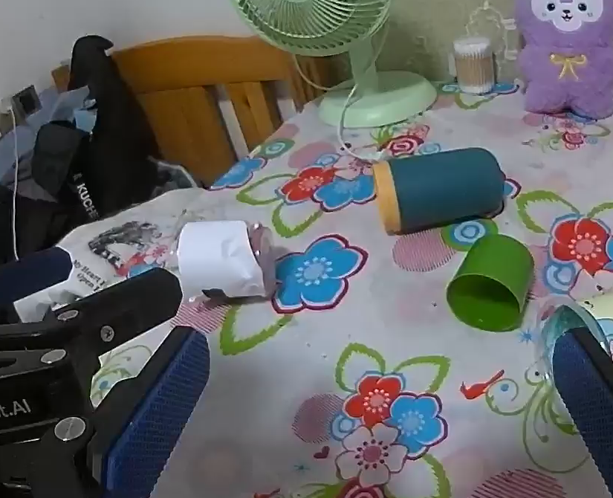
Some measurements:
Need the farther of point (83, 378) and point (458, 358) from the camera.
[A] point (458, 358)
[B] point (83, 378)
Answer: [A] point (458, 358)
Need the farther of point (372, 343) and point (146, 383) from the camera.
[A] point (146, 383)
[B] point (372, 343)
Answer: [B] point (372, 343)
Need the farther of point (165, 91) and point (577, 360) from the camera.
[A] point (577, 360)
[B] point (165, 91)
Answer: [B] point (165, 91)
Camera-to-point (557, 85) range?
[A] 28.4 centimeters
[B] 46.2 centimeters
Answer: [B] 46.2 centimeters
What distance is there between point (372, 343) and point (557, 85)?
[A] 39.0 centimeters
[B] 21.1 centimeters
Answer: [A] 39.0 centimeters
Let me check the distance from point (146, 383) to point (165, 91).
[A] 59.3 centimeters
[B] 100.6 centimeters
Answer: [B] 100.6 centimeters
